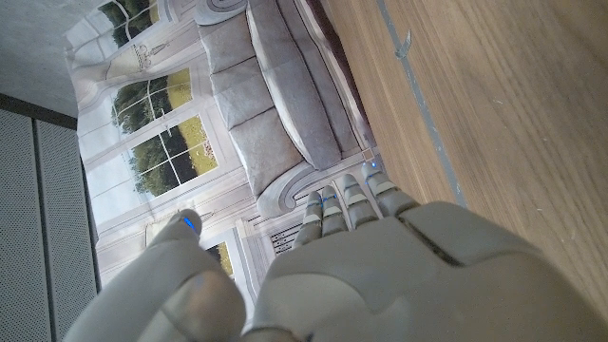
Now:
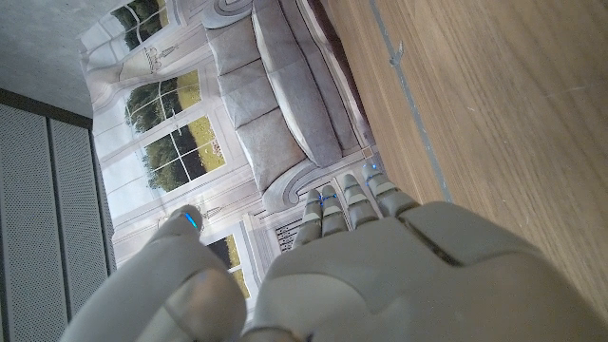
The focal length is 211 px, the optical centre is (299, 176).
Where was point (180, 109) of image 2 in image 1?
[170, 109]
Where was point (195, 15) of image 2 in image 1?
[187, 11]
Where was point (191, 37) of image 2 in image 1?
[182, 34]
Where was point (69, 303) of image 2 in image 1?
[53, 313]
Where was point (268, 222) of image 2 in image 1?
[263, 229]
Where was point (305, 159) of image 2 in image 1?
[302, 161]
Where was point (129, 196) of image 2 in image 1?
[115, 200]
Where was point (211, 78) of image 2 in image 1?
[203, 76]
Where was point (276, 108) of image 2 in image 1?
[272, 108]
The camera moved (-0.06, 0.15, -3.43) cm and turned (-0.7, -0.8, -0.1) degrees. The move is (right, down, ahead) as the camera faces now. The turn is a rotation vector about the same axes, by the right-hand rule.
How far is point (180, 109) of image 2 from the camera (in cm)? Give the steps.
Same point in image 1: (170, 109)
Lens distortion: small
Corrected for the turn = (170, 109) rotated by (0.7, 0.8, 0.1) degrees = (174, 107)
Shift in x = 174 - 180 = -6 px, too small to triangulate
Depth ~ 67.8 cm
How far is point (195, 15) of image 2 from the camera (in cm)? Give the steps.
Same point in image 1: (187, 11)
Lens distortion: small, but non-square pixels can throw off triangulation
Depth ~ 76.5 cm
